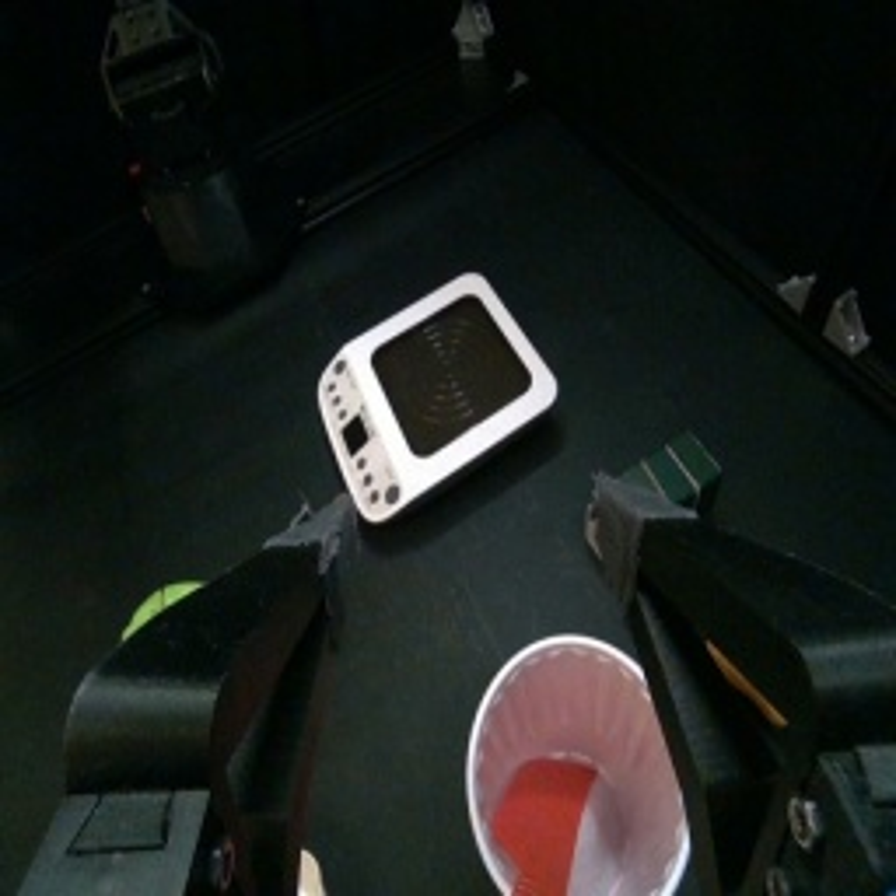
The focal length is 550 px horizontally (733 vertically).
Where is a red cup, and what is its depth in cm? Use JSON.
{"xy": [579, 789], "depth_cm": 31.9}
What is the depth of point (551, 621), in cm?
39.7
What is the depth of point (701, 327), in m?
0.507
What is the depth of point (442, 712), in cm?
37.7
